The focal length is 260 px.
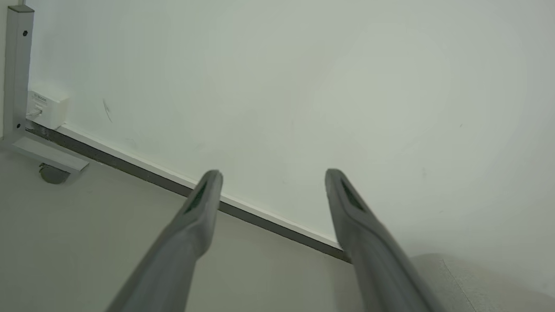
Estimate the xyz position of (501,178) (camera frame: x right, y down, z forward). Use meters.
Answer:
(0.679, 0.068, 0.777)

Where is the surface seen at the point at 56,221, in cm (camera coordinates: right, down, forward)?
(-49.1, 14.6, 53.6)

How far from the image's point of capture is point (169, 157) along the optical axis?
28.78 inches

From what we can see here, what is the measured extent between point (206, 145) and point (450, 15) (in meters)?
0.668

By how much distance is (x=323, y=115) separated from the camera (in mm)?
680

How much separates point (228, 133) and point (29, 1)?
0.552 m

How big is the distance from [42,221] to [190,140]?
37.6 cm

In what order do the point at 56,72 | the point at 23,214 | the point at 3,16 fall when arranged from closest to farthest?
the point at 3,16 < the point at 23,214 < the point at 56,72

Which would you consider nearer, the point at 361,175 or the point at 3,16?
the point at 3,16

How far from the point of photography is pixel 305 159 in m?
0.742

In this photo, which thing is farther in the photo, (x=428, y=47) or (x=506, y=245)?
(x=506, y=245)

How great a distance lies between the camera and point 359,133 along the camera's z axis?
0.706 meters

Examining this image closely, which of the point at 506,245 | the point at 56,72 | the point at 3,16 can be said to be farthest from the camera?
the point at 506,245

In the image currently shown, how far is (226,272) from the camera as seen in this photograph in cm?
65.8

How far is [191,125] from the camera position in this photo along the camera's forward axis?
686mm

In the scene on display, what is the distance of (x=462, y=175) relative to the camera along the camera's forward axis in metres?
0.770

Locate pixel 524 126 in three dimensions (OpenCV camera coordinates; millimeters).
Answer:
(676, -81, 697)

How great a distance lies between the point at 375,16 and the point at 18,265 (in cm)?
88.3

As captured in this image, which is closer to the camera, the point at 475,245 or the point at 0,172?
the point at 0,172

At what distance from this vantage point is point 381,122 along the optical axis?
27.19 inches

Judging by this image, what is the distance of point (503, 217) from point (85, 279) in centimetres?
119.2

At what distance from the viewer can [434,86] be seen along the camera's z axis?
64.9cm

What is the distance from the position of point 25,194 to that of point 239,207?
530mm
